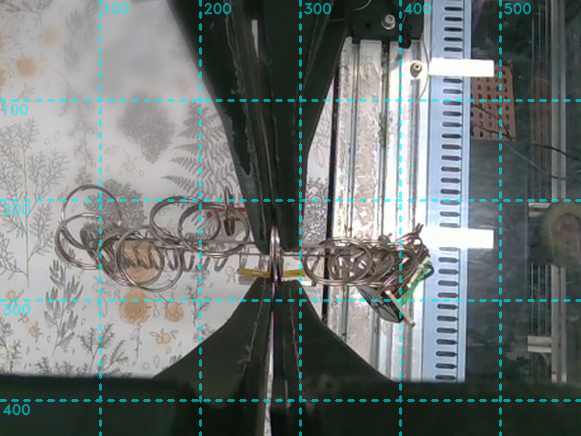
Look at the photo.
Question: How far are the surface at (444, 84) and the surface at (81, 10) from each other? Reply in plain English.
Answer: It's about 38.0 cm.

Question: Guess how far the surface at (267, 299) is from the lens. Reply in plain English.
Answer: It's about 12.0 cm away.

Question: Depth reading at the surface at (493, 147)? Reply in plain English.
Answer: I'd say 48.2 cm.

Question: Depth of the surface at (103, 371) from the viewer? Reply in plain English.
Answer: 46.0 cm, roughly.

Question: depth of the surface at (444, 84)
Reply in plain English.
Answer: Depth: 49.1 cm.

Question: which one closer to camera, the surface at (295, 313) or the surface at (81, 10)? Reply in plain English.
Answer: That would be the surface at (295, 313).

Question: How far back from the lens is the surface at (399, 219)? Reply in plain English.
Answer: I'd say 47.4 cm.

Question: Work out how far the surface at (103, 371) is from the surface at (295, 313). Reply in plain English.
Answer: My estimate is 41.2 cm.

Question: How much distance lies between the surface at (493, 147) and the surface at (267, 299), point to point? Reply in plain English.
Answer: Looks like 42.3 cm.

